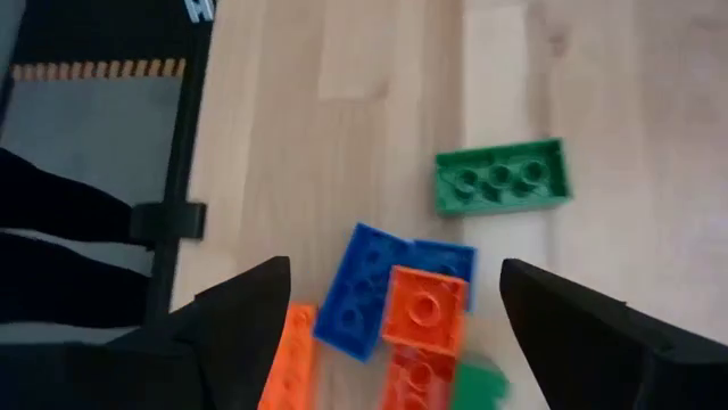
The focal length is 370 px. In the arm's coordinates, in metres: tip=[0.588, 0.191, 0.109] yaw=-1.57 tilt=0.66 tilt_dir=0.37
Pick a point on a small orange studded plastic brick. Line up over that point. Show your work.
Small orange studded plastic brick: pixel (425, 305)
Where the gripper would land: (425, 279)
Error right in the image ≈ -0.001 m
Error up in the image ≈ -0.012 m
Image right, in the arm's axes = (cos(yaw), sin(yaw)) = (cos(-1.57), sin(-1.57)) = (0.001, -1.000)
Image up, in the arm's axes = (-sin(yaw), cos(yaw)) = (1.000, 0.001)
Move = error right × image right + error up × image up = -0.001 × (0.001, -1.000) + (-0.012) × (1.000, 0.001) = (-0.012, 0.001) m
New position = tip + move = (0.588, 0.191) + (-0.012, 0.001) = (0.576, 0.192) m
Length of the move = √((-0.012)² + 0.001²) = 0.012 m
Lined up already (within 0.02 m)? 0.012 < 0.02, so yes
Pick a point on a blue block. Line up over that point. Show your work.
Blue block: pixel (347, 326)
Where the gripper would land: (425, 279)
Error right in the image ≈ -0.045 m
Error up in the image ≈ -0.023 m
Image right, in the arm's axes = (cos(yaw), sin(yaw)) = (cos(-1.57), sin(-1.57)) = (0.001, -1.000)
Image up, in the arm's axes = (-sin(yaw), cos(yaw)) = (1.000, 0.001)
Move = error right × image right + error up × image up = -0.045 × (0.001, -1.000) + (-0.023) × (1.000, 0.001) = (-0.023, 0.045) m
New position = tip + move = (0.588, 0.191) + (-0.023, 0.045) = (0.565, 0.236) m
Length of the move = √((-0.023)² + 0.045²) = 0.051 m
Lined up already (within 0.02 m)? 0.051 ≥ 0.02, so no
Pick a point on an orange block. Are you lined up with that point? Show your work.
Orange block: pixel (421, 371)
Where the gripper would land: (425, 279)
Error right in the image ≈ -0.007 m
Error up in the image ≈ -0.044 m
Image right, in the arm's axes = (cos(yaw), sin(yaw)) = (cos(-1.57), sin(-1.57)) = (0.001, -1.000)
Image up, in the arm's axes = (-sin(yaw), cos(yaw)) = (1.000, 0.001)
Move = error right × image right + error up × image up = -0.007 × (0.001, -1.000) + (-0.044) × (1.000, 0.001) = (-0.044, 0.007) m
New position = tip + move = (0.588, 0.191) + (-0.044, 0.007) = (0.544, 0.198) m
Length of the move = √((-0.044)² + 0.007²) = 0.045 m
Lined up (within 0.02 m)? 0.045 ≥ 0.02, so no
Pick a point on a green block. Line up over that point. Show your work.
Green block: pixel (506, 178)
Where the gripper would land: (425, 279)
Error right in the image ≈ 0.041 m
Error up in the image ≈ 0.052 m
Image right, in the arm's axes = (cos(yaw), sin(yaw)) = (cos(-1.57), sin(-1.57)) = (0.001, -1.000)
Image up, in the arm's axes = (-sin(yaw), cos(yaw)) = (1.000, 0.001)
Move = error right × image right + error up × image up = 0.041 × (0.001, -1.000) + 0.052 × (1.000, 0.001) = (0.052, -0.041) m
New position = tip + move = (0.588, 0.191) + (0.052, -0.041) = (0.640, 0.150) m
Length of the move = √(0.052² + (-0.041)²) = 0.066 m
Lined up already (within 0.02 m)? 0.066 ≥ 0.02, so no
